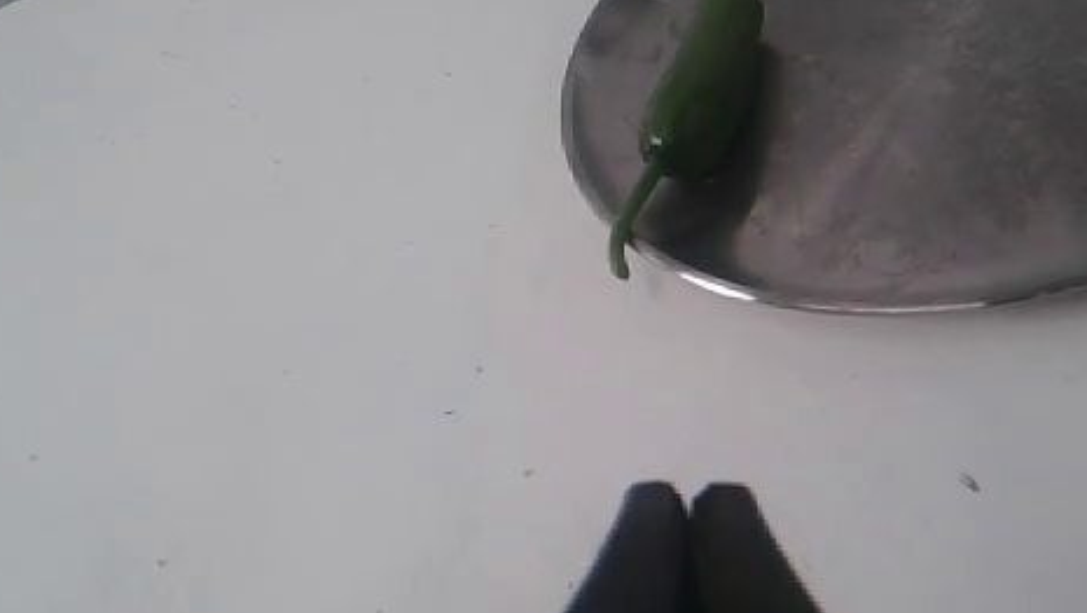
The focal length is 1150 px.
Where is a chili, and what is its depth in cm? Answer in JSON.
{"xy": [697, 104], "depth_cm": 33.0}
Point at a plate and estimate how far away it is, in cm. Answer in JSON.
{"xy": [1048, 59], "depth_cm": 32.5}
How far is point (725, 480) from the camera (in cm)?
25.6
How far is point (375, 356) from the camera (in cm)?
32.5
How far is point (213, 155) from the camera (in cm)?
44.1
